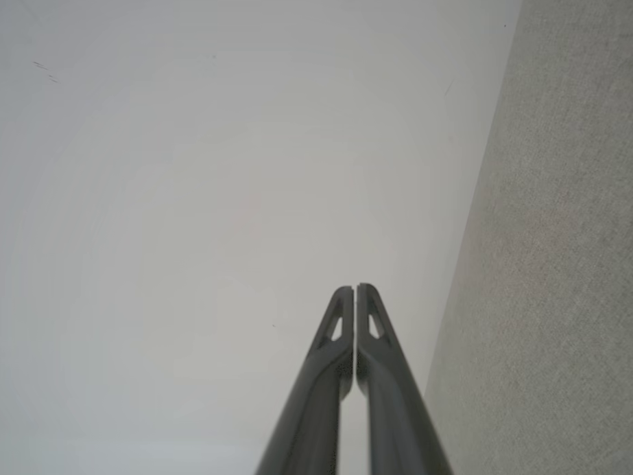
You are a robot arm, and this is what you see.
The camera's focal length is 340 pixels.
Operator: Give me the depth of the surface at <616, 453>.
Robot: 16cm
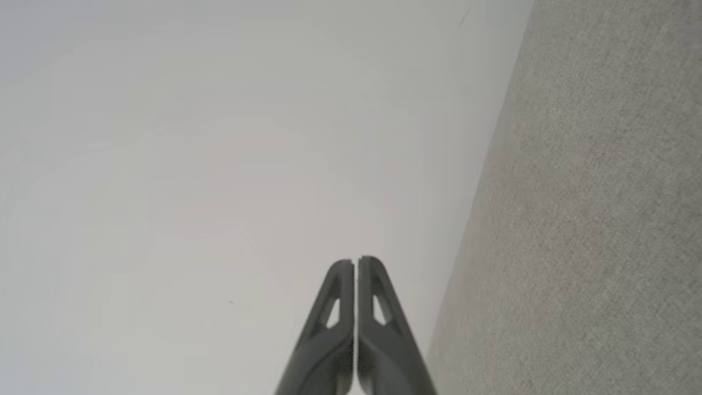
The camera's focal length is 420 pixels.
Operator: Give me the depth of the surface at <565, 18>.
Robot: 28cm
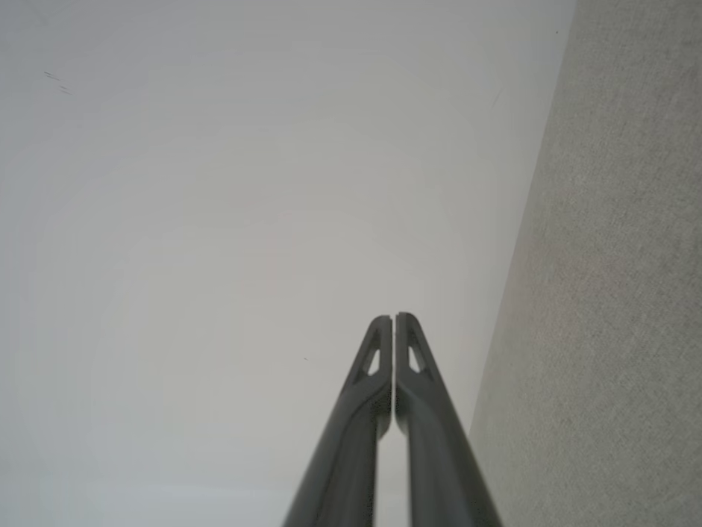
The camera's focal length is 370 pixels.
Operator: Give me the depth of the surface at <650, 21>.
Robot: 18cm
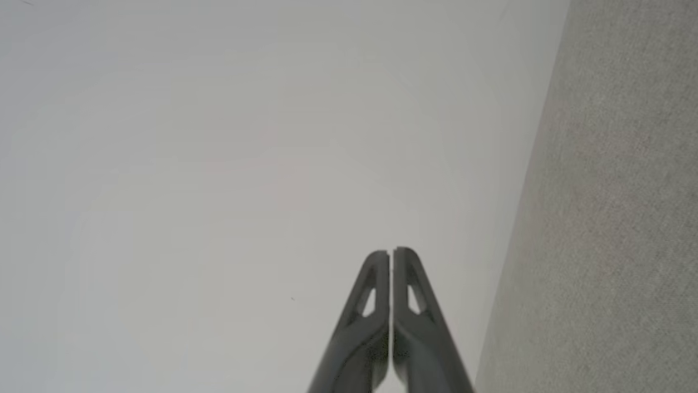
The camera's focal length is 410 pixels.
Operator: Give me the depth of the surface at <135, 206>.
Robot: 55cm
